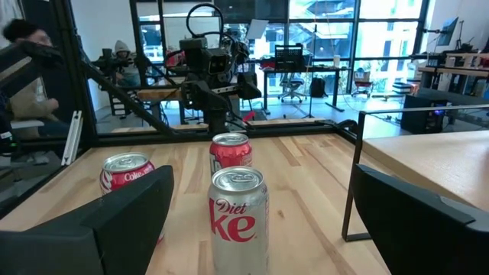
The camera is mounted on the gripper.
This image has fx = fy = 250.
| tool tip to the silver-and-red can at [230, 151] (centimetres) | 24.8 |
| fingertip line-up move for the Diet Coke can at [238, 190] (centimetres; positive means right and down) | [-1.6, 7.4] |
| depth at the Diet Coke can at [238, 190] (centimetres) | 23.4 |
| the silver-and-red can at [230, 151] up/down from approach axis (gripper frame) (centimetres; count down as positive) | 8.8 |
